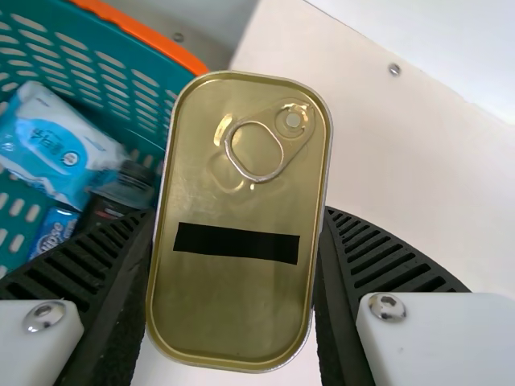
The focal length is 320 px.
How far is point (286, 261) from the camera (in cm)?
11.2
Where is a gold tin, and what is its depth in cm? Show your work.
Position in the image: (228, 314)
Edge pixels: (221, 369), (256, 75)
Size in pixels = sqrt((256 - 221)**2 + (369 - 75)**2) = 296 px
Actual size ~ 10.6 cm
Distance from the camera = focal length * actual size / size in pixels = 320 * 10.6 / 296 = 11.5 cm
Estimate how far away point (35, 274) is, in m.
0.081
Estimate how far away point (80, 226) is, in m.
0.325
